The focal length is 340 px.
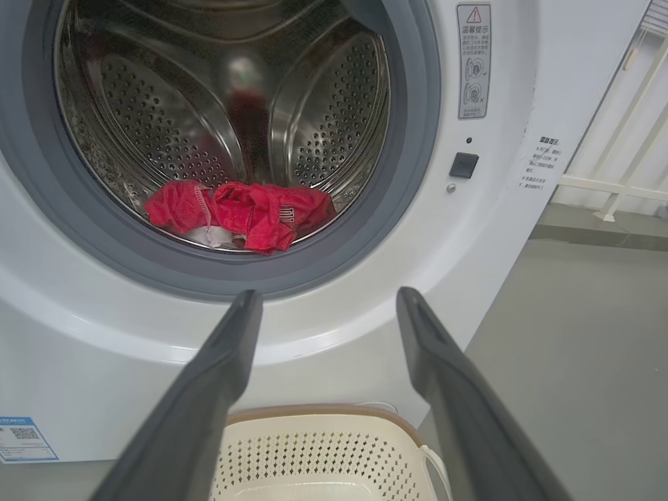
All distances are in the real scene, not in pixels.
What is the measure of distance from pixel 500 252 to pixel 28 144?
42.1 centimetres

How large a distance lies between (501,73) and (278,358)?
35.5 centimetres

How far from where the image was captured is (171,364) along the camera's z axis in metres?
0.378

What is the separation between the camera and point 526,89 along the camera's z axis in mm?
275

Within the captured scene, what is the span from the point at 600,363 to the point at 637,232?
920 mm

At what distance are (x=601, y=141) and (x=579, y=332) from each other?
0.864 meters

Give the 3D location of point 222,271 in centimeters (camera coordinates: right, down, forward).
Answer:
(-11.8, 2.3, 35.9)

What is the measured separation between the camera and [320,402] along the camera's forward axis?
46.0 cm

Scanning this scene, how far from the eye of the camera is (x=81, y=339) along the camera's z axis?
13.33 inches

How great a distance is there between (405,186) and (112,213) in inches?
11.08

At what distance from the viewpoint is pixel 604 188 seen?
1.493m

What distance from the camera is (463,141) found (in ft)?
1.014

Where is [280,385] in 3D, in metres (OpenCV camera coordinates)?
(-0.070, 0.175, 0.433)

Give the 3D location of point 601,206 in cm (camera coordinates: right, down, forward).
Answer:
(122.9, -20.2, 158.1)

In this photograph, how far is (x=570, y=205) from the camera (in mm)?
1572

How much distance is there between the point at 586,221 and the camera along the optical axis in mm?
1510

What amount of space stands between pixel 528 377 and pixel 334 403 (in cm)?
58.7

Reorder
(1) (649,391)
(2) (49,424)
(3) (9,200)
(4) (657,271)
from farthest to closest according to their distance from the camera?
(4) (657,271) > (1) (649,391) > (2) (49,424) > (3) (9,200)

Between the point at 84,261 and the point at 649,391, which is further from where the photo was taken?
the point at 649,391

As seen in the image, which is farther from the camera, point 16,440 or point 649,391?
point 649,391

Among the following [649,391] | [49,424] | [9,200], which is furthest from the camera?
[649,391]

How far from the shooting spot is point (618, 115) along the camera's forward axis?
136.1 cm

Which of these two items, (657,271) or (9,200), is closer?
(9,200)
